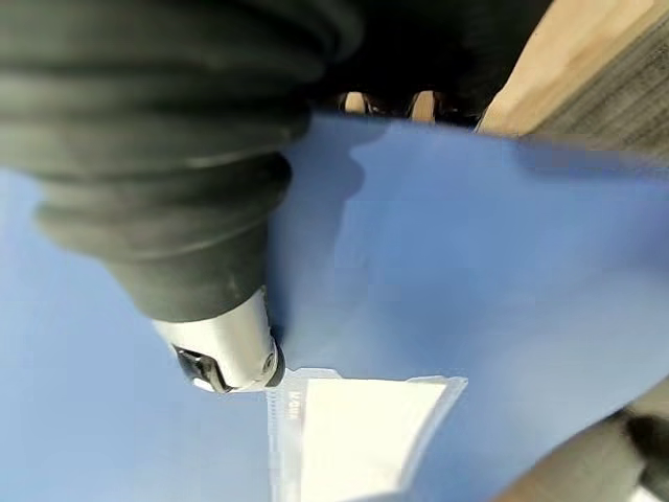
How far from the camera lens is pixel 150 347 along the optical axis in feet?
0.374

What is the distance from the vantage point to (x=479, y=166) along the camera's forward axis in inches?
3.21

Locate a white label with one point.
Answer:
(361, 429)

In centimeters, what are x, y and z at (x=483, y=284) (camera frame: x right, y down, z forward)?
(5.3, 0.6, 10.7)

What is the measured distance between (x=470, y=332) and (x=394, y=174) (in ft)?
0.235

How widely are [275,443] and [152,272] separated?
0.122 m

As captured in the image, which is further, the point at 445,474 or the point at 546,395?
the point at 445,474

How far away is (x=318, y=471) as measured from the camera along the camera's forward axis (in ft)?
0.583

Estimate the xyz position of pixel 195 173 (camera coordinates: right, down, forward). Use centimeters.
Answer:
(-1.9, -1.5, 5.2)

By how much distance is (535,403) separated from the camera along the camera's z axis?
16.2cm

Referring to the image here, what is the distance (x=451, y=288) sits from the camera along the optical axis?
0.106 meters

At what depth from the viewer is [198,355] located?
82 mm

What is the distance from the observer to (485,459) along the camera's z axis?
7.54 inches

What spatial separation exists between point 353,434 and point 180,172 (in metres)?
0.146

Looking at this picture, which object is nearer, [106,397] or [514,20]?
[514,20]

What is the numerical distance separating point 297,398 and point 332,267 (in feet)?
0.216

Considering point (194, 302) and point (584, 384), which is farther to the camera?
point (584, 384)

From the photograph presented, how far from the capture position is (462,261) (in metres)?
0.100
